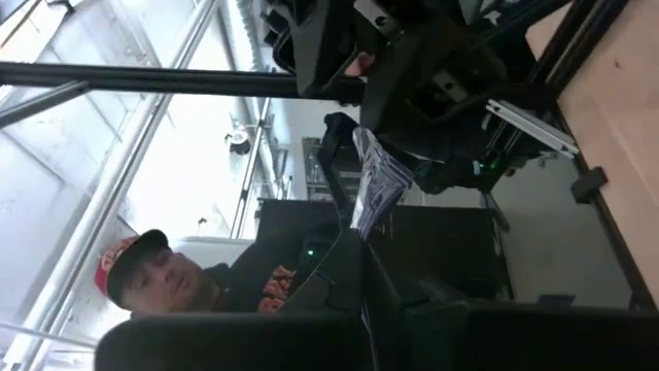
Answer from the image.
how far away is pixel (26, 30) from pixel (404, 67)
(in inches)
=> about 103.0 in
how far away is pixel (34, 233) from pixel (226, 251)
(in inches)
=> about 54.1 in
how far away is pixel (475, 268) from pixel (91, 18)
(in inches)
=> about 129.6 in
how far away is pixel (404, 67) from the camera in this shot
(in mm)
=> about 157 mm
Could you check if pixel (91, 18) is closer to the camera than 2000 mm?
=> no
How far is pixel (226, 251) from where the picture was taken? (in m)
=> about 3.072 m
